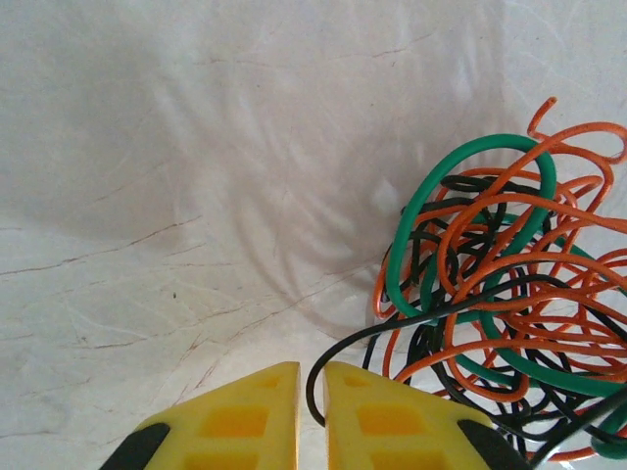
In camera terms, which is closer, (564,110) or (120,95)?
(120,95)

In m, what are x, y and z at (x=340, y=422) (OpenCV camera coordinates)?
(0.005, 0.031, 0.063)

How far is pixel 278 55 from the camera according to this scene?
84 mm

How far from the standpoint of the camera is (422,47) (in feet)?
0.31

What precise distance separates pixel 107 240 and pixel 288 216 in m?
0.04

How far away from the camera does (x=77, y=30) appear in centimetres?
7.1

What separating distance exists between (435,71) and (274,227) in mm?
57

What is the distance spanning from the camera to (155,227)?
86 millimetres

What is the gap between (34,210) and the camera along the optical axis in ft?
0.25

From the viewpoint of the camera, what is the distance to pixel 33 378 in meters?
0.09

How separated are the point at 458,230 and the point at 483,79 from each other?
44mm

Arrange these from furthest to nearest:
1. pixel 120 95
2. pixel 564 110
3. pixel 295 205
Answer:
1. pixel 564 110
2. pixel 295 205
3. pixel 120 95

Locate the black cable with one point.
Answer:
[312, 383]

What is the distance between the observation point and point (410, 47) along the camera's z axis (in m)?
0.09

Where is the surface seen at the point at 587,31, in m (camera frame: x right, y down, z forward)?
(0.081, -0.060, 0.111)

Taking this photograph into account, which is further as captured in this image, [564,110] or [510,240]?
[564,110]

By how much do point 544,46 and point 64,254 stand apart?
0.13m

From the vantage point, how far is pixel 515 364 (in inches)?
3.49
